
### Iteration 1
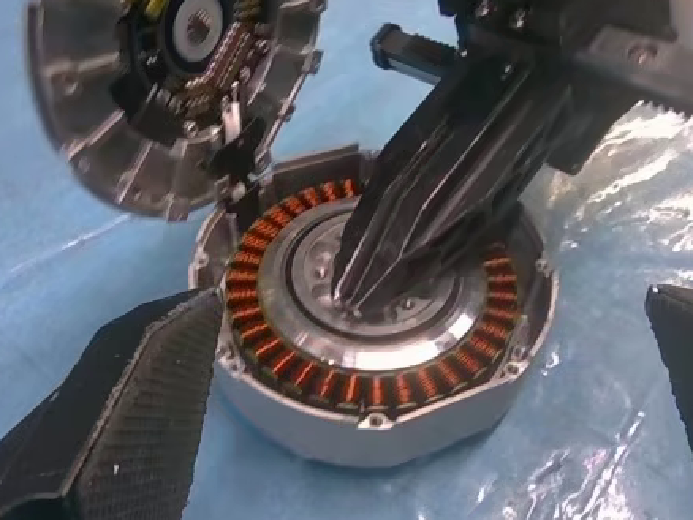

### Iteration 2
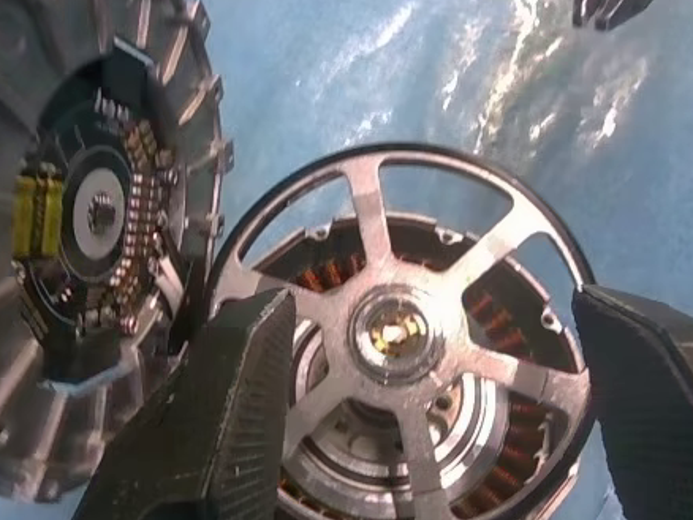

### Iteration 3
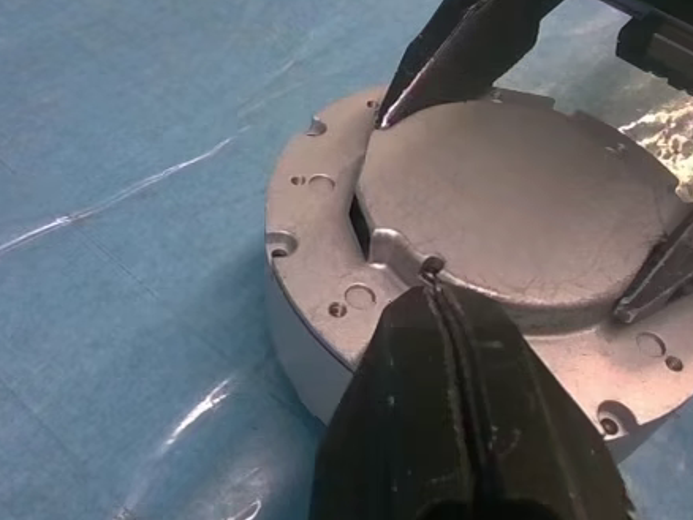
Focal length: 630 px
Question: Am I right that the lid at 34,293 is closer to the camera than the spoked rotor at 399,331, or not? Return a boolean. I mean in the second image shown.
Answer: true

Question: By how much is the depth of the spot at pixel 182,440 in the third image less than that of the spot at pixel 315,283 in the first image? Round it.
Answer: 4 cm

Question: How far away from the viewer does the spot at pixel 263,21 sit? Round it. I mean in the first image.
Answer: approx. 16 cm

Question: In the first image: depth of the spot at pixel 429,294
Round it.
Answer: approx. 16 cm

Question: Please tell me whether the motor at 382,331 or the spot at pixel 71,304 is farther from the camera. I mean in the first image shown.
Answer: the spot at pixel 71,304

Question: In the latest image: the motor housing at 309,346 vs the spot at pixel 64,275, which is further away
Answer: the spot at pixel 64,275

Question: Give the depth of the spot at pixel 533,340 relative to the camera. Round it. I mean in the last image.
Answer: approx. 10 cm

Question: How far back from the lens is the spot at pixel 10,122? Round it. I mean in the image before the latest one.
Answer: approx. 8 cm

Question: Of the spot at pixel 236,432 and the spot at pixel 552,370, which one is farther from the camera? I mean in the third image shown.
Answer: the spot at pixel 236,432

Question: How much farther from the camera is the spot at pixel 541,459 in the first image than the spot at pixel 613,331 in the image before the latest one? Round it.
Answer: 7 cm

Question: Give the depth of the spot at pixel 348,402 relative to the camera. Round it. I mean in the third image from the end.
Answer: approx. 14 cm

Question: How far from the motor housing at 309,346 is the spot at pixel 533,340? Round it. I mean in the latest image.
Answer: approx. 4 cm

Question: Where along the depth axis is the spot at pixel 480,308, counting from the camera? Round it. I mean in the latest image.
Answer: approx. 8 cm

